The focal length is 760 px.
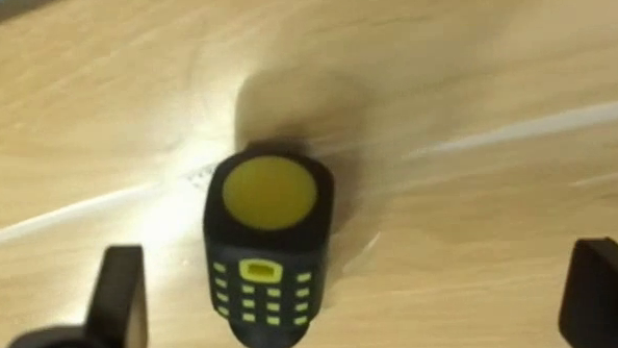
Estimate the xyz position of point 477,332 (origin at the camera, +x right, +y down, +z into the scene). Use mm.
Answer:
(61, 58, 280)

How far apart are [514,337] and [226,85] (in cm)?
13.9

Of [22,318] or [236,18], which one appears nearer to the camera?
[236,18]

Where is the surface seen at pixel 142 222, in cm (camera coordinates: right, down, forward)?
(-5.8, 1.7, 26.0)

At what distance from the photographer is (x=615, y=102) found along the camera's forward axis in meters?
0.221

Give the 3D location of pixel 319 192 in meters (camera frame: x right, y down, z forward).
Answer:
(0.003, 0.005, 0.215)

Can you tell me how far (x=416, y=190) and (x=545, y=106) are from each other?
1.77 inches

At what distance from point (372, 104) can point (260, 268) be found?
0.193ft

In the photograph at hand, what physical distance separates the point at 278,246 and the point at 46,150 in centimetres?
9.2

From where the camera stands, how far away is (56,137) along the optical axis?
24.3cm

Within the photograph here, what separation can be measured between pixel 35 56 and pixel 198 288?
0.100 metres

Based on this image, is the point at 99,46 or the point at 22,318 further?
the point at 22,318

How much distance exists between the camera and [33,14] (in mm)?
220

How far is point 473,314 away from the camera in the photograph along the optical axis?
27.4 cm

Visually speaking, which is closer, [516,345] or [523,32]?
[523,32]

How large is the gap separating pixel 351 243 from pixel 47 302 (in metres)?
0.123

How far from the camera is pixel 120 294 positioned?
5.19 inches

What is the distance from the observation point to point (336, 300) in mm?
276

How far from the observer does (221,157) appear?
0.792 ft

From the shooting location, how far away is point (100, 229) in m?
0.264

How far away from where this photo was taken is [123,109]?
0.235m
